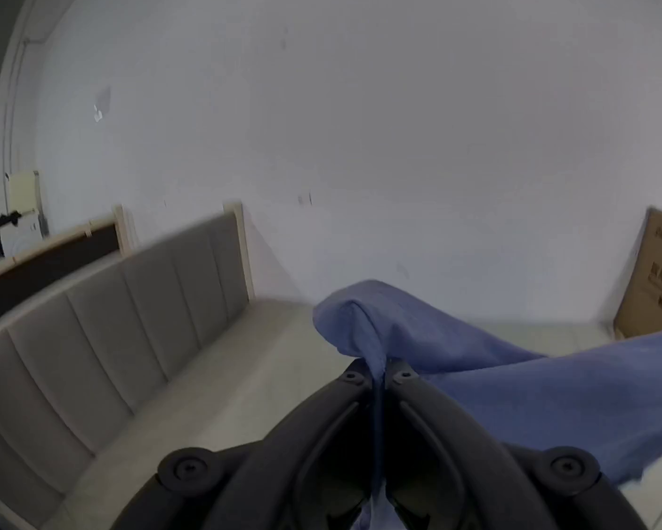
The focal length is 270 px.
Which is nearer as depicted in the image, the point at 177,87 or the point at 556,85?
the point at 556,85

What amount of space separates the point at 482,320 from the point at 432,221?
40.2 cm

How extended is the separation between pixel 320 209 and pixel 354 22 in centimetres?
62.4

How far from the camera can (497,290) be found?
30.58 inches

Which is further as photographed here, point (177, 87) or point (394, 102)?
point (177, 87)

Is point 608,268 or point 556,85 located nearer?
point 556,85

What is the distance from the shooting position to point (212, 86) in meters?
0.812

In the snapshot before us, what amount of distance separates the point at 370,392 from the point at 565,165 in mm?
892

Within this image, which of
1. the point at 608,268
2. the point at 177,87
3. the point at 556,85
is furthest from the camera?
the point at 177,87

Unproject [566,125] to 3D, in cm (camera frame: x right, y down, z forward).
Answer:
(68.1, -41.8, 50.4)

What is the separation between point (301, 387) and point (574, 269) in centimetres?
94.3

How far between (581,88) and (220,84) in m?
1.231

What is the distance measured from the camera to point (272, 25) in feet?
2.182

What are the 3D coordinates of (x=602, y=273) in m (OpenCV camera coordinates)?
(0.956, 0.046, 0.612)

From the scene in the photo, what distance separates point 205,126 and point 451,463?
1.134m

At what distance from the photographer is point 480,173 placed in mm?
662

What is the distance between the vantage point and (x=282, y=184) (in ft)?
2.863

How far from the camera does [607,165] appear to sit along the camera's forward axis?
486mm

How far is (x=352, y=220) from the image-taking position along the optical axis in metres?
0.845

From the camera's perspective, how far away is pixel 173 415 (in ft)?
1.713

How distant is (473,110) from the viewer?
598mm

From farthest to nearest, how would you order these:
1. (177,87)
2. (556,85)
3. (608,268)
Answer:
(177,87), (608,268), (556,85)

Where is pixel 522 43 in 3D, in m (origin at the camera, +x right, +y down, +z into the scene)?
(0.528, -0.654, 0.454)
